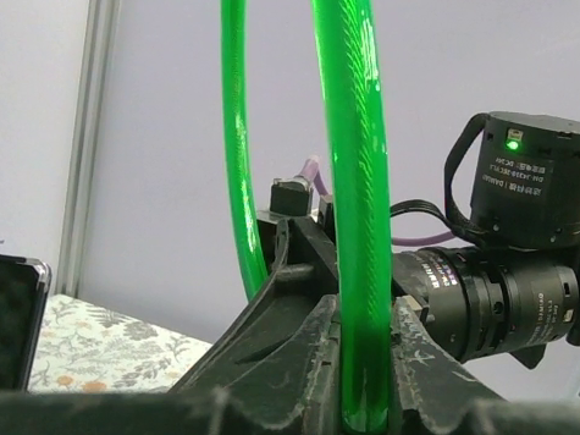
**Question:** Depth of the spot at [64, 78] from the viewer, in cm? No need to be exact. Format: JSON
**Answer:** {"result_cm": 87}

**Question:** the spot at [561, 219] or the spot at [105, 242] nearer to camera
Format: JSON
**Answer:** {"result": "spot at [561, 219]"}

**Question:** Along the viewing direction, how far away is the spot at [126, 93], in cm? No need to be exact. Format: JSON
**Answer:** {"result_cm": 91}

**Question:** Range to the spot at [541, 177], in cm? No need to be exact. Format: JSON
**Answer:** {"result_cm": 22}

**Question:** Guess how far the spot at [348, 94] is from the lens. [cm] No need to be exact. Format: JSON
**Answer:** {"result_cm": 11}

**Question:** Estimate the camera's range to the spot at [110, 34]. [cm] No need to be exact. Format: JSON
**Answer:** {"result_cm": 90}

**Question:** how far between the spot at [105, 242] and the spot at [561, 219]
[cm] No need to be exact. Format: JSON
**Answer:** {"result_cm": 86}

